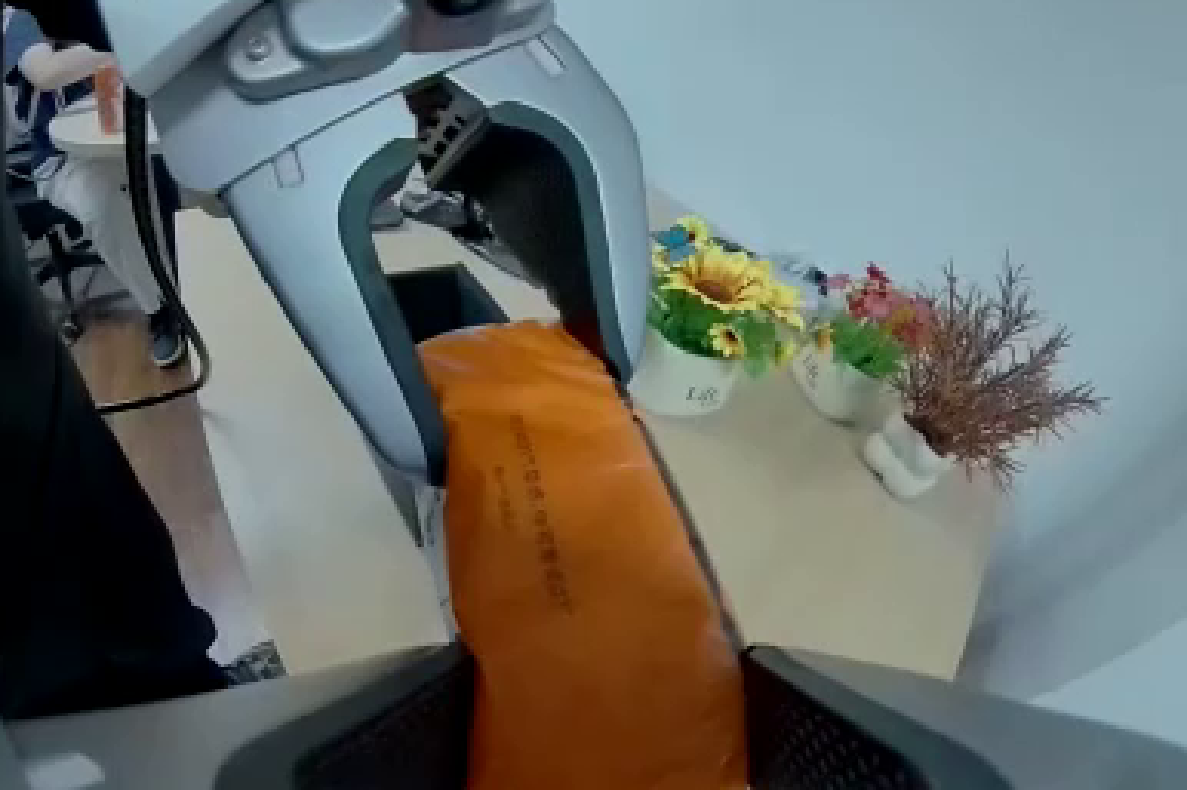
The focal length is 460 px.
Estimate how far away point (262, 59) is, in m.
0.072
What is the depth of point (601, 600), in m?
0.094
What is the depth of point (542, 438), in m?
0.123
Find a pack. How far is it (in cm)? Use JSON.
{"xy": [576, 616], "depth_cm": 9.2}
